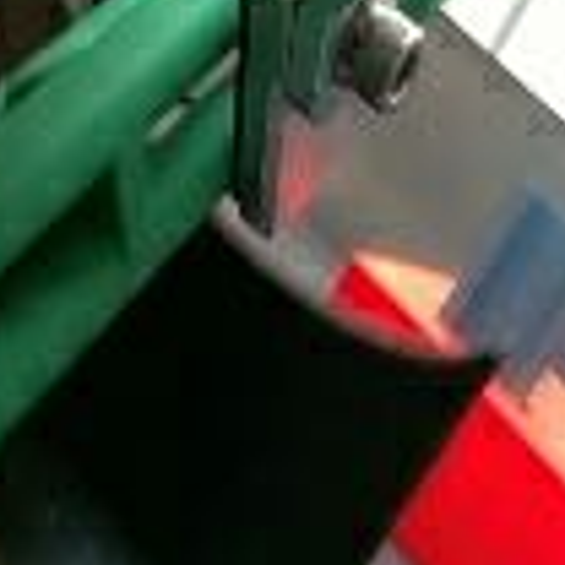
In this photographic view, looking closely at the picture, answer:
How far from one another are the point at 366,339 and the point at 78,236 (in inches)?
2.15

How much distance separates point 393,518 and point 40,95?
8.3 centimetres

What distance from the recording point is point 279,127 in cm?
12.5

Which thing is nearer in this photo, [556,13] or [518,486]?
[518,486]

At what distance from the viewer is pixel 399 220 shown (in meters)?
0.584

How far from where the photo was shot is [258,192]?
131mm

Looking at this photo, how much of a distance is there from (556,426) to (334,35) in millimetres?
260

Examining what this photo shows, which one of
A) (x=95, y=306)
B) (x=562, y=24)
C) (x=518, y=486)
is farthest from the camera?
(x=562, y=24)

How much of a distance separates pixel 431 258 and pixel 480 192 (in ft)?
0.146

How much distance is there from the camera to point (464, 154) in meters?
0.582

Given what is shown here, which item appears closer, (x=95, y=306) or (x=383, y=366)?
(x=95, y=306)

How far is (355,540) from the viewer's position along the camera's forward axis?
150mm

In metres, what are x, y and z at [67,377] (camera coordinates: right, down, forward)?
(-0.044, 0.015, 0.171)

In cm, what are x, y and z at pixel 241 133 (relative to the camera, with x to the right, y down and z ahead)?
(-0.6, -1.7, 12.7)

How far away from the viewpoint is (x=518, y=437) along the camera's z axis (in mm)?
286

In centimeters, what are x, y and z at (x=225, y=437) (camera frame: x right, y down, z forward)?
(-1.1, 2.2, 15.8)

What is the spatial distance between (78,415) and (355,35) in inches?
3.41

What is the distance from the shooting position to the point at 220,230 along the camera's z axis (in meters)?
0.160

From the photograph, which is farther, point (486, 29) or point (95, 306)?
point (486, 29)

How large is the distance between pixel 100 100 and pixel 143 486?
7.3cm

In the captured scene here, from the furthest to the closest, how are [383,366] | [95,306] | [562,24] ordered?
[562,24], [383,366], [95,306]

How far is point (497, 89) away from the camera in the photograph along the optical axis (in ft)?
1.914

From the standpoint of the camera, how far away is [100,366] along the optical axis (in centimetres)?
16.8
